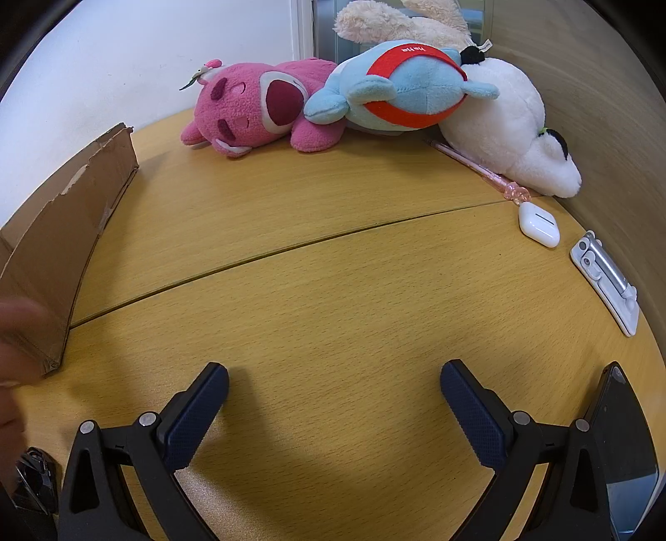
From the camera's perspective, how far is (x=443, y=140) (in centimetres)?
25.3

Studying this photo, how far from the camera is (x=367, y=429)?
0.305 ft

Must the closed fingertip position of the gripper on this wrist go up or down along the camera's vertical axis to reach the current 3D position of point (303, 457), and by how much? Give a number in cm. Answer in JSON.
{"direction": "down", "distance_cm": 3.1}

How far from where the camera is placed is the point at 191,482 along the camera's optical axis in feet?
0.246

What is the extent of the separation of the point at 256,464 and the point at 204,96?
0.313 m

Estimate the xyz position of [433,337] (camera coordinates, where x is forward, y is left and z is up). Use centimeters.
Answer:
(11.7, -4.9, -2.4)

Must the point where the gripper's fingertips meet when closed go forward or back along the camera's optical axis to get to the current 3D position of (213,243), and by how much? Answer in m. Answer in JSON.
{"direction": "forward", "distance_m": 0.032}

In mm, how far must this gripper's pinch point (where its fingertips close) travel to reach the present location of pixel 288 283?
48

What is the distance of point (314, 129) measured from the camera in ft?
0.735

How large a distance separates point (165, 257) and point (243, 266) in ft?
0.227

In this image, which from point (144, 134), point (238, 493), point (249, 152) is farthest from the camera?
point (144, 134)

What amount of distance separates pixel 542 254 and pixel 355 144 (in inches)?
8.65

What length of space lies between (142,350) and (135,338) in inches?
0.47

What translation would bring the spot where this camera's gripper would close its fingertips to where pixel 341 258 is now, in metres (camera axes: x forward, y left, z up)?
(0.020, -0.003, 0.054)

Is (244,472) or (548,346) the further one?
(548,346)

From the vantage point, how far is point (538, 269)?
0.463 feet

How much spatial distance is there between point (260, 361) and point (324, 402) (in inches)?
1.37

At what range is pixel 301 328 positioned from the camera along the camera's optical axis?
12.2cm

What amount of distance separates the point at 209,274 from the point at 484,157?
27.3cm

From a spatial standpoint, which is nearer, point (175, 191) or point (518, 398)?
point (518, 398)

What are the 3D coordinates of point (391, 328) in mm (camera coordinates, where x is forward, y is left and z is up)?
(121, -28, -19)

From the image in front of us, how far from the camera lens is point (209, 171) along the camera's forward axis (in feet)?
0.765

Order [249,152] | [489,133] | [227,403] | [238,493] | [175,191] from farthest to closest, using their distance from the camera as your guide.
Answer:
[249,152], [175,191], [489,133], [227,403], [238,493]

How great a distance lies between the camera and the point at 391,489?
7.7 centimetres

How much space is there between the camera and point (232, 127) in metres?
0.209

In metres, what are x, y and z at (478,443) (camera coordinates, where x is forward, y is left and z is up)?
(0.065, -0.049, -0.053)

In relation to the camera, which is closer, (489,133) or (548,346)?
(548,346)
